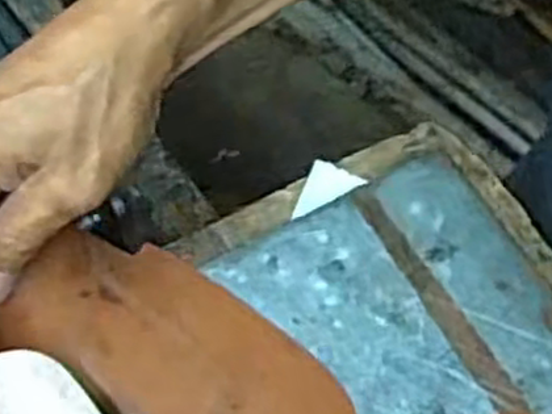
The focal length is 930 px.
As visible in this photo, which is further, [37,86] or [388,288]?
[388,288]

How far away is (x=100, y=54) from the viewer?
322 millimetres

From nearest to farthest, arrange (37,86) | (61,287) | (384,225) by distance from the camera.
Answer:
(37,86) < (61,287) < (384,225)

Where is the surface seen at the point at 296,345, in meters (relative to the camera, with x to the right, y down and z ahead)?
(0.008, 0.057, 0.388)

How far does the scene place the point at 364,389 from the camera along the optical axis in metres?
0.38

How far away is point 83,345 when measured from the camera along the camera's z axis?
1.210 ft

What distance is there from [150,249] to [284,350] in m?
0.07

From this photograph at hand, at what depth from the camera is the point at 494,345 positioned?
39.7 cm

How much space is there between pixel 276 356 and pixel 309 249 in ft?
0.17

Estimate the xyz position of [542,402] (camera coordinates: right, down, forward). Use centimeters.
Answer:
(10.6, 7.8, 38.8)

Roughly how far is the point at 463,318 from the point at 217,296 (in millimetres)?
104

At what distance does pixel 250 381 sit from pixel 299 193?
92 mm

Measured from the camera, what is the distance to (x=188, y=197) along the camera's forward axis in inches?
18.05

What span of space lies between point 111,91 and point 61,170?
33 mm

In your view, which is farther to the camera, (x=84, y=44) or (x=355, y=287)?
(x=355, y=287)

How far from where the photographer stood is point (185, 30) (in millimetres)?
336

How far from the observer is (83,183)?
1.067ft

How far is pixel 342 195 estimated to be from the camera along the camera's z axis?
0.42m

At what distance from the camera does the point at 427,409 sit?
38.1 centimetres

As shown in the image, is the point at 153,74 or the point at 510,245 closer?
the point at 153,74

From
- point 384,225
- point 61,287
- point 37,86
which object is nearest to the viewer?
point 37,86

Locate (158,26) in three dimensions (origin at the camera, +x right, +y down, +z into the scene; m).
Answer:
(-0.042, -0.064, 0.328)
